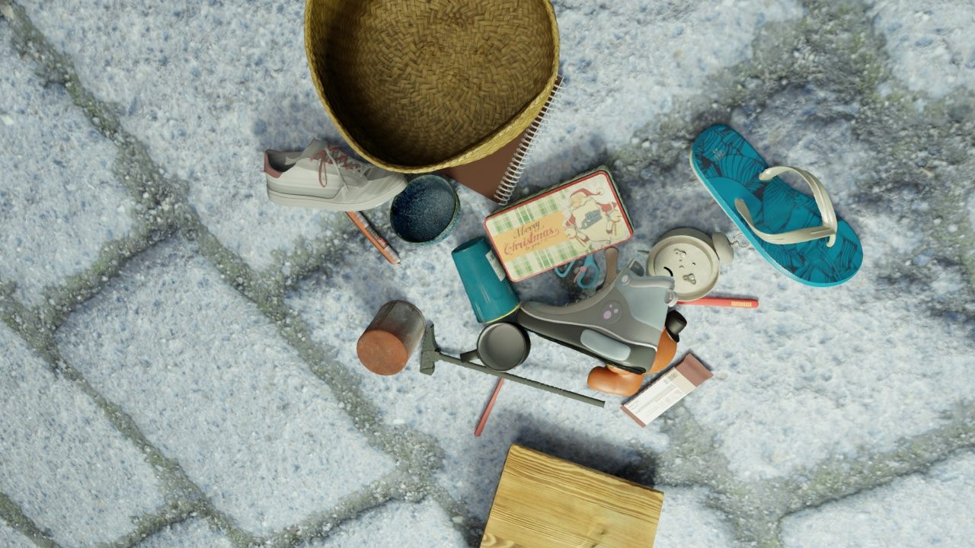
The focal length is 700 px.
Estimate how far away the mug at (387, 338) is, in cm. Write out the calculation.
Edge pixels: (414, 305), (369, 370)
Actual size parallel to the image plane: about 13.3 cm
Size in pixels = sqrt((414 - 369)^2 + (370 - 305)^2) = 79 px
Distance from the camera = focal length * actual size / size in pixels = 700 * 13.3 / 79 = 117.8 cm
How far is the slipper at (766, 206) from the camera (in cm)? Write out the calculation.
Edge pixels: (711, 126), (844, 282)
Actual size parallel to the image plane: about 27.8 cm
Size in pixels = sqrt((844 - 711)^2 + (282 - 126)^2) = 205 px
Distance from the camera = focal length * actual size / size in pixels = 700 * 27.8 / 205 = 94.9 cm
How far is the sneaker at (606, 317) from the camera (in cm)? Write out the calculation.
Edge pixels: (520, 306), (654, 361)
Actual size parallel to the image plane: about 21.7 cm
Size in pixels = sqrt((654 - 520)^2 + (361 - 306)^2) = 145 px
Distance from the camera = focal length * actual size / size in pixels = 700 * 21.7 / 145 = 104.8 cm
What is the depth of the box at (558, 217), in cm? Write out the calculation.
Edge pixels: (495, 253), (621, 200)
Actual size parallel to the image plane: about 20.4 cm
Size in pixels = sqrt((621 - 495)^2 + (253 - 200)^2) = 137 px
Distance from the camera = focal length * actual size / size in pixels = 700 * 20.4 / 137 = 104.2 cm
